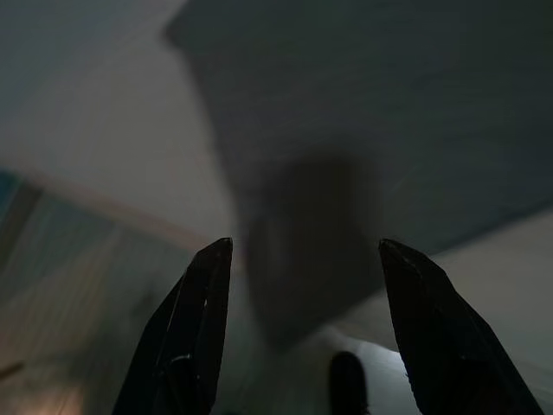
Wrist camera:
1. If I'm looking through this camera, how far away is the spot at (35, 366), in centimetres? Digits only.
89.6
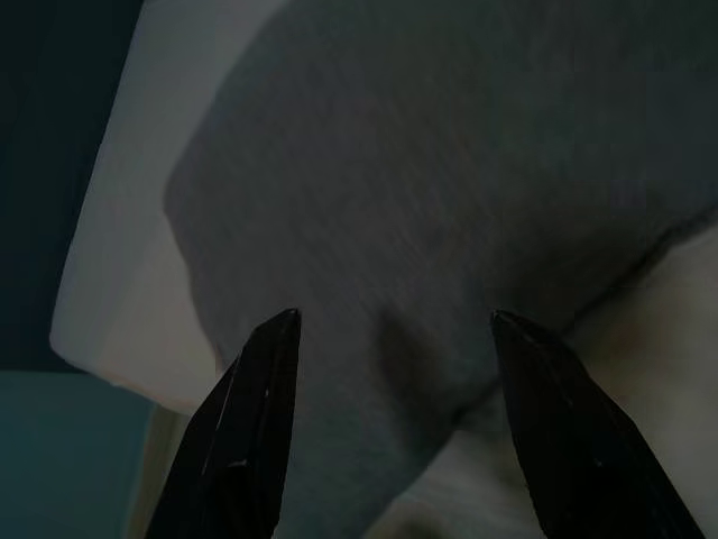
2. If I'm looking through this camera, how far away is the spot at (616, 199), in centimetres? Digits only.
13.0
